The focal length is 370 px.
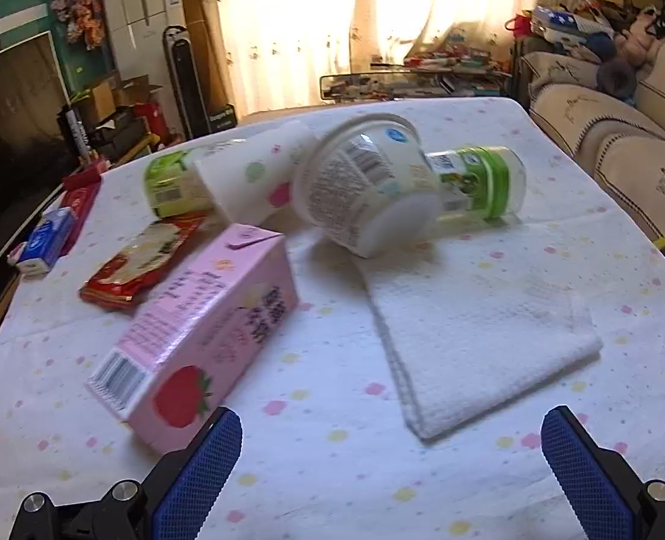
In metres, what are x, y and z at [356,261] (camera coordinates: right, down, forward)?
(0.015, -0.005, 0.235)

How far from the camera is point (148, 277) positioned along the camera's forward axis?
247 millimetres

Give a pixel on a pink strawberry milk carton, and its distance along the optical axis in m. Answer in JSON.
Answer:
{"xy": [198, 343], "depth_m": 0.156}

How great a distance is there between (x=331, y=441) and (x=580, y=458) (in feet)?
0.359

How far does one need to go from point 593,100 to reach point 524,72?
734 millimetres

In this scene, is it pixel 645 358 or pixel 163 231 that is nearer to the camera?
pixel 645 358

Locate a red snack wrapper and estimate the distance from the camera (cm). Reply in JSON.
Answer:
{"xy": [140, 267], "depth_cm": 25.4}

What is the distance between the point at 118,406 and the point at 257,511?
0.243 feet

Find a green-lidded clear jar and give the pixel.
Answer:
(481, 186)

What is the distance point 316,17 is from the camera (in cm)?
221.8

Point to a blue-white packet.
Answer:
(47,240)

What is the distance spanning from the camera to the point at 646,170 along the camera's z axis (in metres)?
0.869

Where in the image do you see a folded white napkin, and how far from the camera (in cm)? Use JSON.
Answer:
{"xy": [481, 337], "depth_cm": 18.0}

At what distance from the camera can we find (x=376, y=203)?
0.193 m

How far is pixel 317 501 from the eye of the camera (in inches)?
5.23

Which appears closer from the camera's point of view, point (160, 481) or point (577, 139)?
point (160, 481)

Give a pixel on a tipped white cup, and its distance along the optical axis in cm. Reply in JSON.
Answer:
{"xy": [373, 186], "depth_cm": 19.2}

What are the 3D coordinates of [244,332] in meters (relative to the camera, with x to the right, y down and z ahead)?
(-0.045, 0.030, 0.182)

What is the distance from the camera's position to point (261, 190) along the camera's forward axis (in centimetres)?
24.2

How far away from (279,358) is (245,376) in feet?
0.069

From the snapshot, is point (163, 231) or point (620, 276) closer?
point (620, 276)

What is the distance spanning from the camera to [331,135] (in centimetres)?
20.2

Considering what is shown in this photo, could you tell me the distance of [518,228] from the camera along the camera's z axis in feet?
0.806
